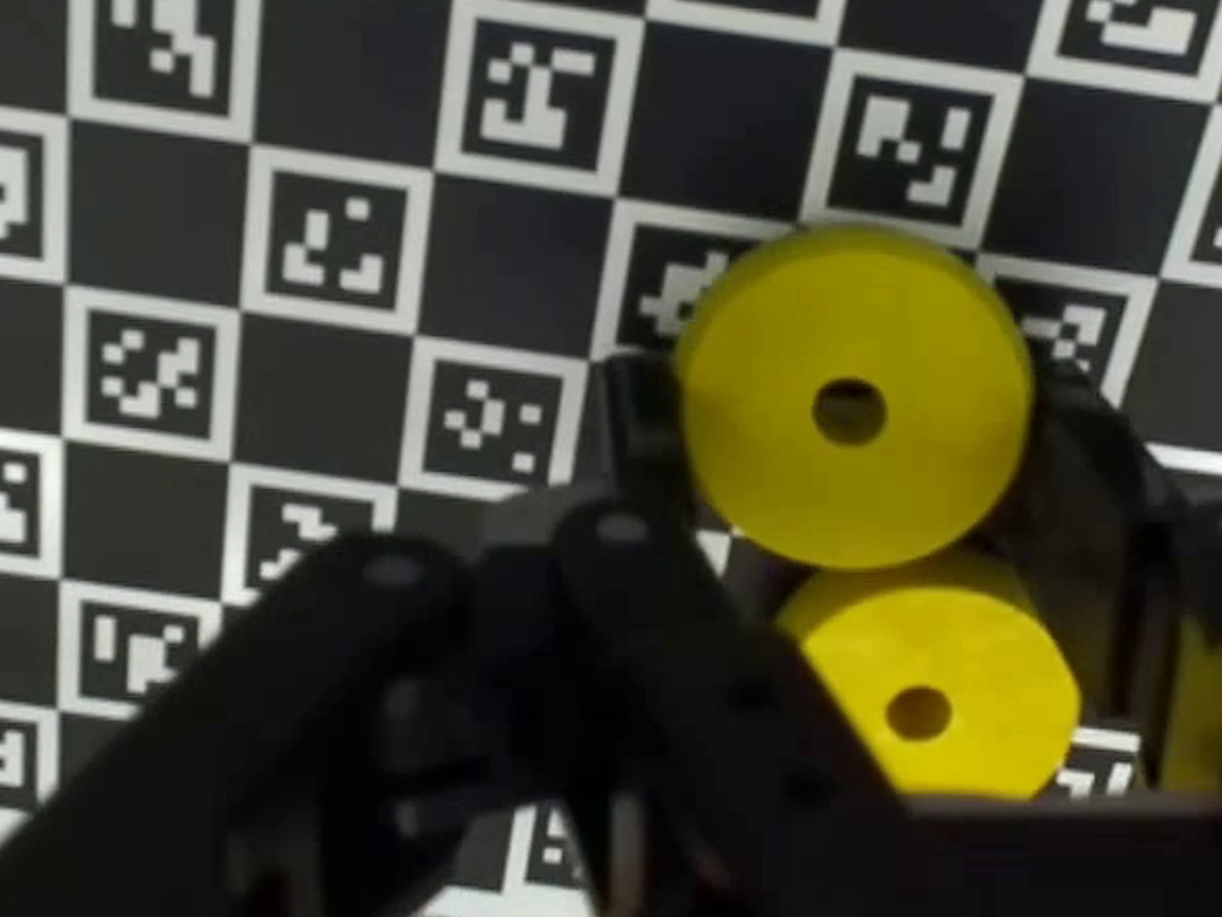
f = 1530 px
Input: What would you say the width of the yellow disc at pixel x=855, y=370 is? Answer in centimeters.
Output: Looks like 3.5 cm.
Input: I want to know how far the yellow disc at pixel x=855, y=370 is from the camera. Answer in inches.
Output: The camera is 6.1 in from the yellow disc at pixel x=855, y=370.
